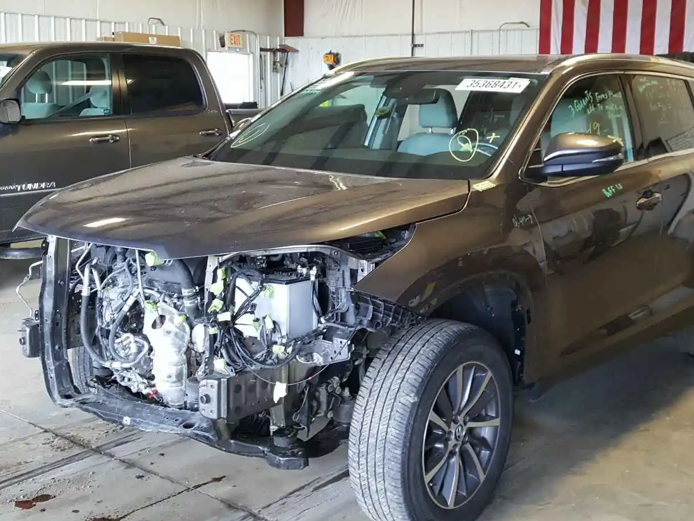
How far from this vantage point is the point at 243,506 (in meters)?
3.17

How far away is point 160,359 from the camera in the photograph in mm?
2747

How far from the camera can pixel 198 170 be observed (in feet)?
11.0

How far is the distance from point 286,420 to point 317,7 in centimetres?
1364

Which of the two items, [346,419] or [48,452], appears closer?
[346,419]

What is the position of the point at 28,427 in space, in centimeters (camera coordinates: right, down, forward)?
(-143, 75, 393)

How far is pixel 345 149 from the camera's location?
11.2 ft

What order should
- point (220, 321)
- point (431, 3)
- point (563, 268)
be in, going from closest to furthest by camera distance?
point (220, 321)
point (563, 268)
point (431, 3)

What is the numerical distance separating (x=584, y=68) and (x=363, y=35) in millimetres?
11655

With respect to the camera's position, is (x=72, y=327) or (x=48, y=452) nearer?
(x=72, y=327)

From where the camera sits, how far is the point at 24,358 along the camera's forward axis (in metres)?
4.92

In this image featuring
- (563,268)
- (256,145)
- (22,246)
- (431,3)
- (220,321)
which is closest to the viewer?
(220,321)

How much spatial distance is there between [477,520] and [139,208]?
1.58 meters

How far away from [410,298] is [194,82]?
16.4 feet

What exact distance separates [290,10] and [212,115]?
9043mm

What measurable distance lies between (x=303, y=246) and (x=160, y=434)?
5.66 feet

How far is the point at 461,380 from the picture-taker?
111 inches

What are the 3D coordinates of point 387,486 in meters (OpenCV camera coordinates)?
(0.12, 0.69, 2.65)

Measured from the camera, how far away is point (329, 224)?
8.21 ft

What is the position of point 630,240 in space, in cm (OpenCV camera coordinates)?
(116, -8, 346)

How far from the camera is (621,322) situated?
350cm

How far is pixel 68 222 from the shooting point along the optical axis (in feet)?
9.06

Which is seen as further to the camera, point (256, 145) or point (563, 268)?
point (256, 145)
